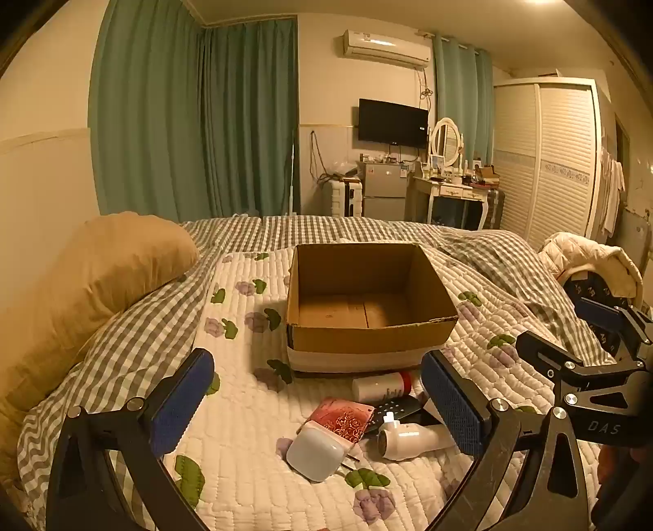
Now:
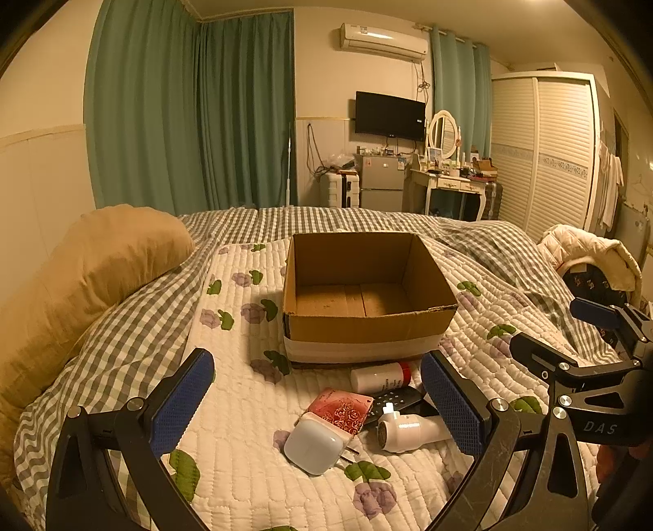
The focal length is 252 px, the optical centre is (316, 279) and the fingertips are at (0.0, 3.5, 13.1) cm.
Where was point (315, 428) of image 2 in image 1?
[317, 436]
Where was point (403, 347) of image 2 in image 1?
[403, 358]
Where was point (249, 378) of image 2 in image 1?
[252, 387]
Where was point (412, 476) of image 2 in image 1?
[410, 483]
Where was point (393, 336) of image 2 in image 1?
[394, 347]
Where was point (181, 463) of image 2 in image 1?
[186, 469]
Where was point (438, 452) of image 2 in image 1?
[437, 460]
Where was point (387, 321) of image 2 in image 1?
[388, 332]
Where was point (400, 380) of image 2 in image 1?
[401, 390]
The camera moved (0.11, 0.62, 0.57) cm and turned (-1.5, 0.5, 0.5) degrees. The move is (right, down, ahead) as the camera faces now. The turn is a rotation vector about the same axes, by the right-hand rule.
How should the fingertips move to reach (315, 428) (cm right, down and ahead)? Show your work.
Match in image 1: (317, 436)
Lens distortion: too large to triangulate
Depth: about 20.1 cm
Right of the camera: about -0.1 cm
Down from the camera: about 13.5 cm
Offset = (right, down, depth) - fingertips = (-0.1, 13.5, 20.1) - (0.0, 3.5, 13.1) = (-0.1, 10.0, 7.0) cm
Between the fingers? no
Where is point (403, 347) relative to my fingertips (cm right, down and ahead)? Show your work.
Match in image 1: (403, 358)
Lens distortion: small
Without the rotation = (403, 358) rotated by (1.5, -0.5, -0.5) degrees = (401, 350)
Parallax in y = 350 - 347 = 3 px, too small to triangulate
Depth: about 30.8 cm
Right of the camera: about 11.3 cm
Down from the camera: about 8.9 cm
Offset = (right, down, depth) - fingertips = (11.3, 8.9, 30.8) - (0.0, 3.5, 13.1) = (11.3, 5.4, 17.7) cm
Between the fingers? no
